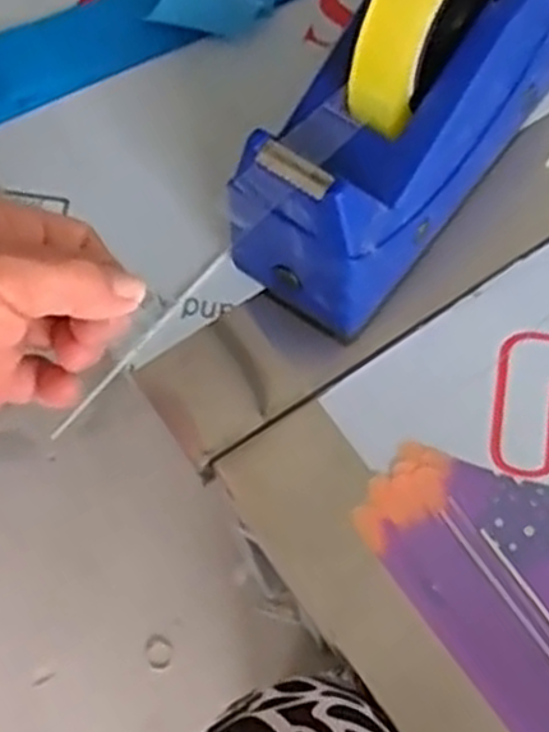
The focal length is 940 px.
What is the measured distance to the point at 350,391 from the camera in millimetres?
427

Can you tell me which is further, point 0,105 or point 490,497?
point 0,105

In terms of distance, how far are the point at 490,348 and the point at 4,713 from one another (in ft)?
2.133

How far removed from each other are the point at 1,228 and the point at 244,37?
255mm

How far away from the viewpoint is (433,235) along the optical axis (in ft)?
1.442

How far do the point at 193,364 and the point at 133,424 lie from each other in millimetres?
479

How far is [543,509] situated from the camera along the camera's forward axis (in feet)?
1.306

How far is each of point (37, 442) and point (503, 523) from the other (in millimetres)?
608

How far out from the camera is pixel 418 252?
440 mm

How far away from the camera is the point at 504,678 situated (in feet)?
1.246

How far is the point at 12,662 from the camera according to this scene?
2.879ft

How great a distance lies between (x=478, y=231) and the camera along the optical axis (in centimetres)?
45.4

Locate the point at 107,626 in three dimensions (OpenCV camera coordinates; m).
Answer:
(-0.158, 0.247, 0.886)

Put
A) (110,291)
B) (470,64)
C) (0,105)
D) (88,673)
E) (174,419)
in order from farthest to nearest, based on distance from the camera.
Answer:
(88,673) → (0,105) → (174,419) → (470,64) → (110,291)

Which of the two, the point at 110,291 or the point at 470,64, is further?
the point at 470,64

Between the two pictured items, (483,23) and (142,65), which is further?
(142,65)

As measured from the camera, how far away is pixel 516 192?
46.3cm

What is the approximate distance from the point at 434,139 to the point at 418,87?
23 millimetres

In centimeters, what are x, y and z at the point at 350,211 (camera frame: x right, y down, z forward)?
(2.9, -5.9, 36.4)

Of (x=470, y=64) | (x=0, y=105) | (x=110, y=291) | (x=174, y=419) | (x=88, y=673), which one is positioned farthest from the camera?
(x=88, y=673)

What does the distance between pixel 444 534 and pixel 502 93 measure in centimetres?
19.8

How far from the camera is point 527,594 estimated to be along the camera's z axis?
0.383 meters

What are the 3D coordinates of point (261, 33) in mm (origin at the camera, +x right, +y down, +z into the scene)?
(-7, -177, 515)
